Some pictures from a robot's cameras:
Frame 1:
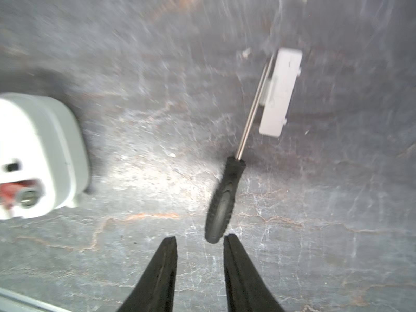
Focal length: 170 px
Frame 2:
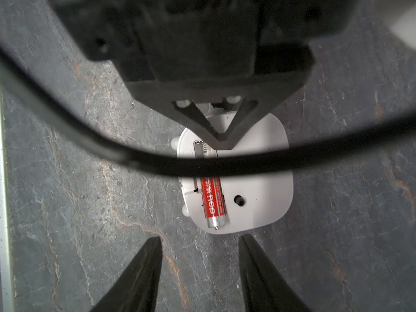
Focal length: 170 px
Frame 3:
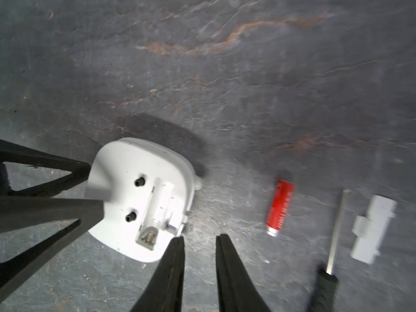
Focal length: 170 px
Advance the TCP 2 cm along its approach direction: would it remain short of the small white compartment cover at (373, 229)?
Yes.
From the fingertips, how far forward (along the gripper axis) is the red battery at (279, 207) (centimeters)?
5.5 cm.
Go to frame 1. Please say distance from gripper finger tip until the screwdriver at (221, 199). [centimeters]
5.9 cm.
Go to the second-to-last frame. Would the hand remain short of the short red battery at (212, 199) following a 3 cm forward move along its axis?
Yes.
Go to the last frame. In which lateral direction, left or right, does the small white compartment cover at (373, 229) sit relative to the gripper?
Right.
